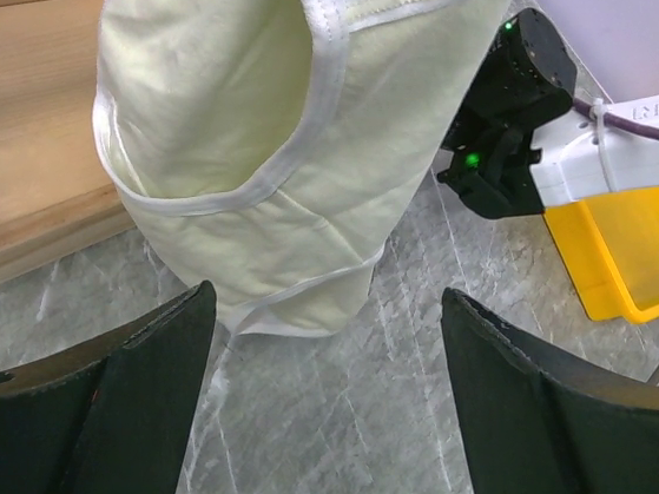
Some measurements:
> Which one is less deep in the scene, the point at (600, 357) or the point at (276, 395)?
the point at (276, 395)
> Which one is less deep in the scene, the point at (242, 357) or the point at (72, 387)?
the point at (72, 387)
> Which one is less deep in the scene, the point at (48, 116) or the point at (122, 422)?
the point at (122, 422)
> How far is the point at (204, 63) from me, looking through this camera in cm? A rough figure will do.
17 cm
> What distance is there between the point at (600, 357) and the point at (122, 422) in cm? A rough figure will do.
54 cm
